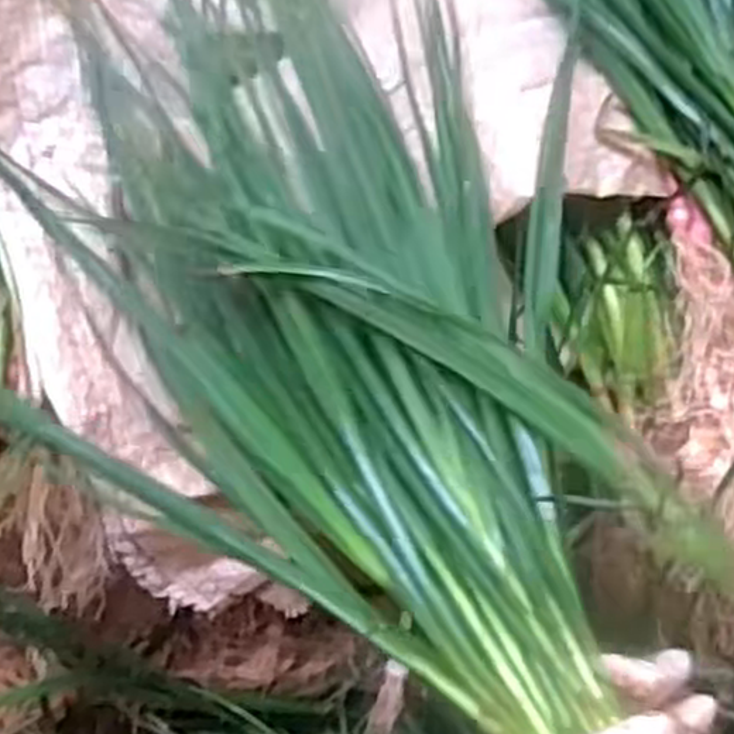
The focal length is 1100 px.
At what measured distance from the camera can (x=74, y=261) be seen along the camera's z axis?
1.959 ft

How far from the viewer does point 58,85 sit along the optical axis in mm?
618

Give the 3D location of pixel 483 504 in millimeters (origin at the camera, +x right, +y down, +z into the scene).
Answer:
(49, 58, 458)

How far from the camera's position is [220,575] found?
60.7 centimetres

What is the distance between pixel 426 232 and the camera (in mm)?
536

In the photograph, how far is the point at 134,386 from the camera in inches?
23.16

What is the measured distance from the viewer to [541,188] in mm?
529

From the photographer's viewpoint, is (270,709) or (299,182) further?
(270,709)

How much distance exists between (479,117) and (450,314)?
119mm

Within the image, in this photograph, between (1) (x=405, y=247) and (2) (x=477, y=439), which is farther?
(1) (x=405, y=247)

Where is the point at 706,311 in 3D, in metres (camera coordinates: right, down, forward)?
(0.179, -0.030, 0.567)

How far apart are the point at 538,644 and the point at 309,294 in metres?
0.19

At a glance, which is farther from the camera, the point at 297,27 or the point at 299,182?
the point at 297,27

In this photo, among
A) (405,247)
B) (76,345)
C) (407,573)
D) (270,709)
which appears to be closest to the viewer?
(407,573)

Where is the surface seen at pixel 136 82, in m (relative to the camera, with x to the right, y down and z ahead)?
(-0.119, -0.149, 0.622)

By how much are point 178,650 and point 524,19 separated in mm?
445

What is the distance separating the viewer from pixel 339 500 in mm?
481

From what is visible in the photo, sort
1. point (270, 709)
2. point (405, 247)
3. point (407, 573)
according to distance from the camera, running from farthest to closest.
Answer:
1. point (270, 709)
2. point (405, 247)
3. point (407, 573)

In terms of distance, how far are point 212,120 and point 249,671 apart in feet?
1.11

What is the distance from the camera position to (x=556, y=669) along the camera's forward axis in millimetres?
429

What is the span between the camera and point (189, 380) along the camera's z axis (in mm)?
578

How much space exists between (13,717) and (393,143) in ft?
1.36

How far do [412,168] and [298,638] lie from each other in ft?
1.06
